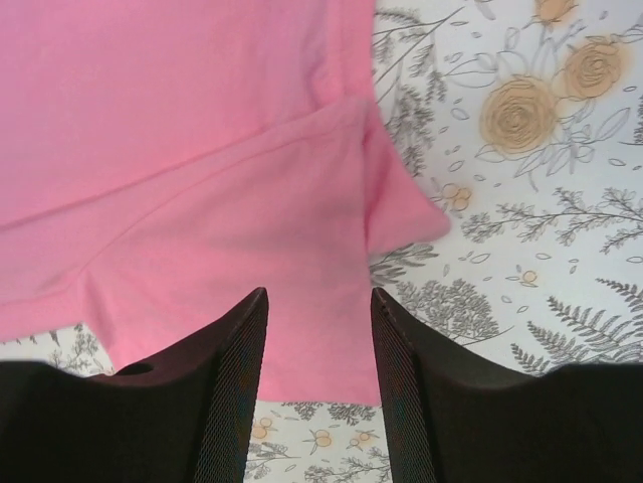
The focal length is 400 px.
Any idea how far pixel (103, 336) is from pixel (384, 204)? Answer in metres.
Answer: 0.214 m.
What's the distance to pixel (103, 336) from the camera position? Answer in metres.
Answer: 0.276 m.
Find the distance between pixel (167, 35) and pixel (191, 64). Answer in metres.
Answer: 0.020 m.
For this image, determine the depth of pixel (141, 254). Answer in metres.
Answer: 0.255 m.
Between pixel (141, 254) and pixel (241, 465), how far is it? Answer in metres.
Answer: 0.187 m.
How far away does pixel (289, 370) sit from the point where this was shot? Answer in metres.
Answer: 0.270 m.
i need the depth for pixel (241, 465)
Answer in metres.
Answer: 0.103 m.
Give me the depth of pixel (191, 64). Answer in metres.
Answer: 0.218 m.
